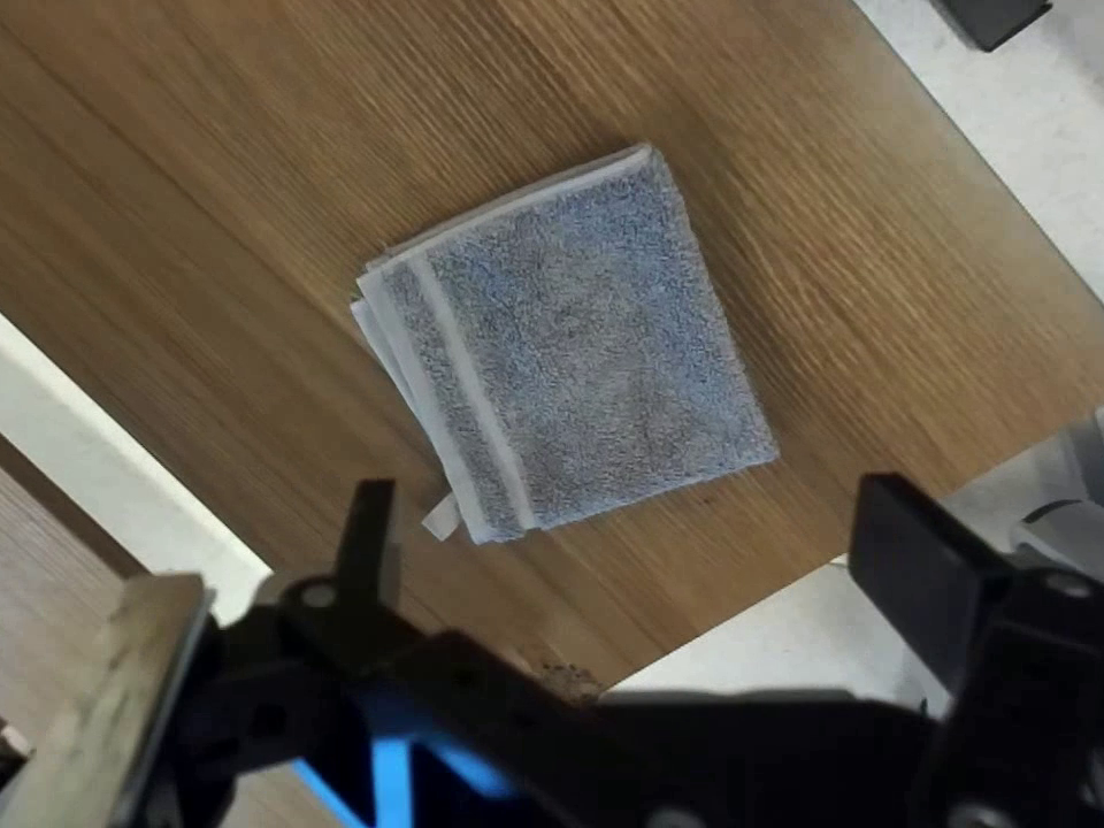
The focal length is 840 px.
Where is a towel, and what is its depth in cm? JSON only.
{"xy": [541, 320], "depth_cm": 43.0}
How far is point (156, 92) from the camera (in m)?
0.464
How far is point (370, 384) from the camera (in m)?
0.505
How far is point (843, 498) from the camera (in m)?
0.470
